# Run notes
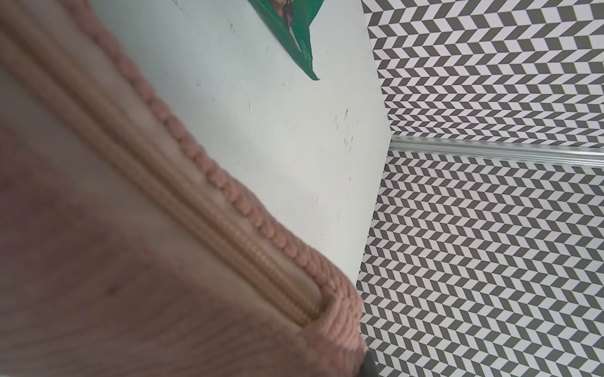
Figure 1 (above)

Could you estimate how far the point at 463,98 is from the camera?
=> Roughly 62.7 cm.
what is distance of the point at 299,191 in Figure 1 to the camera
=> Roughly 41.6 cm.
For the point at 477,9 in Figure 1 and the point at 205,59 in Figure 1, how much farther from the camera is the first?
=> Roughly 20.9 cm.
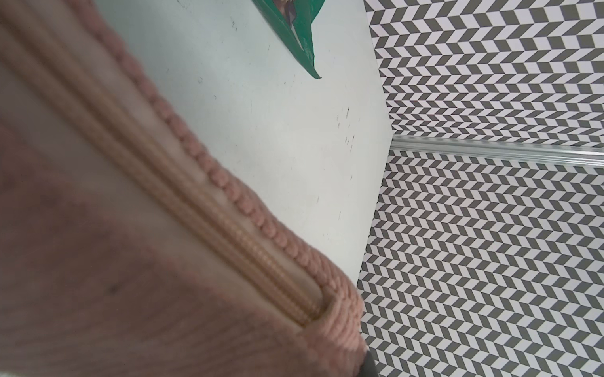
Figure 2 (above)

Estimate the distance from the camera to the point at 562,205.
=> Roughly 63.6 cm.
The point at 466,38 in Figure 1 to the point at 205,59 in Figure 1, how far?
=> Roughly 49.3 cm.
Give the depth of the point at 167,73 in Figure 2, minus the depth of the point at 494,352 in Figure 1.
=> -41.7 cm.
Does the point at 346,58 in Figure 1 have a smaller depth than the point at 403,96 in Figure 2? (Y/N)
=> Y.
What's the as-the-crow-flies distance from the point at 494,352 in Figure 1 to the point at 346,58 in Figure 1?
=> Roughly 73.7 cm.
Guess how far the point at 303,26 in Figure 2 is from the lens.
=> Roughly 30.8 cm.
